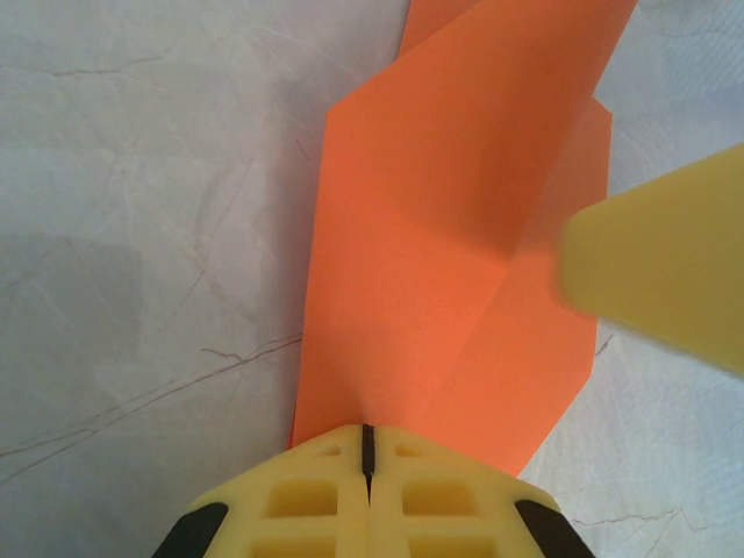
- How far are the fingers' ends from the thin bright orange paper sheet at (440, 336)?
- 3 centimetres
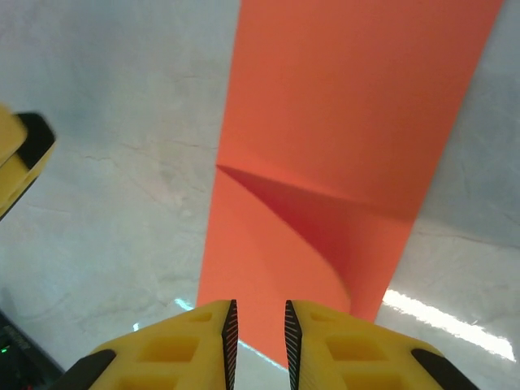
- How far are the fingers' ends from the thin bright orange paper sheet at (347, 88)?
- 9 centimetres
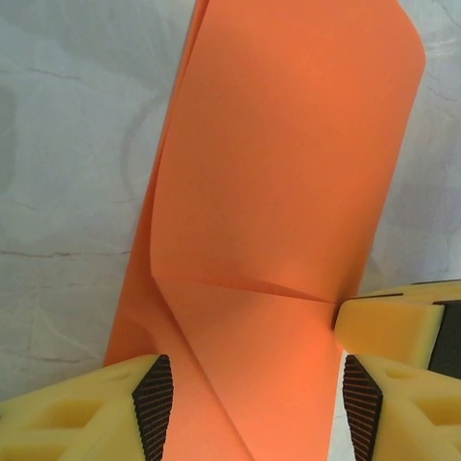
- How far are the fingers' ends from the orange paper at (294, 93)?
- 8 centimetres
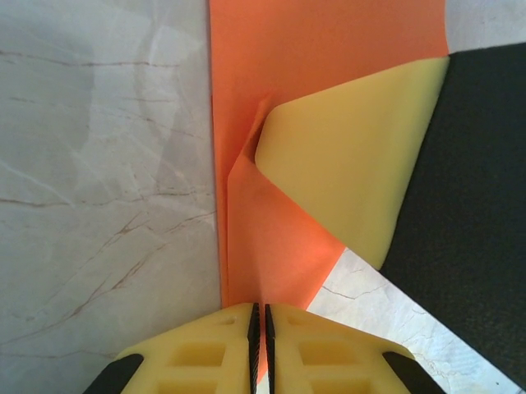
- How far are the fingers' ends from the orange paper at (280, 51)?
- 7 centimetres
